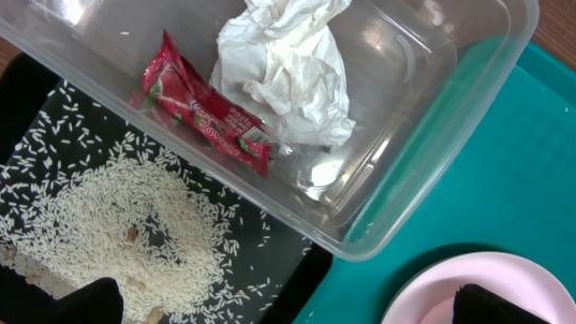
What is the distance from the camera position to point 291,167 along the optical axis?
0.29 m

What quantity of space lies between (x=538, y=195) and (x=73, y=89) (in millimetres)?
408

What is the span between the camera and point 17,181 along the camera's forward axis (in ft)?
0.92

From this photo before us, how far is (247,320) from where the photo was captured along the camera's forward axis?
0.30 meters

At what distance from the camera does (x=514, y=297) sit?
301 millimetres

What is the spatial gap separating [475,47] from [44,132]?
0.34m

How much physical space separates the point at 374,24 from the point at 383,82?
0.05 metres

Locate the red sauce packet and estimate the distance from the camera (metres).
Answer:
(208,108), 0.257 metres

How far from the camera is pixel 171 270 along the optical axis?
11.45 inches

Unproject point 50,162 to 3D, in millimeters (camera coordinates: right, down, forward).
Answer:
(-193, 1, 282)

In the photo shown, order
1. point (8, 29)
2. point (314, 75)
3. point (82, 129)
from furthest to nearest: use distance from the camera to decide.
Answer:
1. point (82, 129)
2. point (314, 75)
3. point (8, 29)

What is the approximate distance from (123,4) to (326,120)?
18.3 cm

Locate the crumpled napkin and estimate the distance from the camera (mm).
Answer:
(289, 72), 253 mm

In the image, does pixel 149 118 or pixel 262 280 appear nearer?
pixel 149 118

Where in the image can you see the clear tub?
[460,120]

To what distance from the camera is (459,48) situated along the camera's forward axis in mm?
283

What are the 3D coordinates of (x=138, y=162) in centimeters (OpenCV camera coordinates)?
(-12.3, 0.1, 28.7)

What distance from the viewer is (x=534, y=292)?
0.984ft

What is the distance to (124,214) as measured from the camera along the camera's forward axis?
0.943ft

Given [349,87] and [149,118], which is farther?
[349,87]
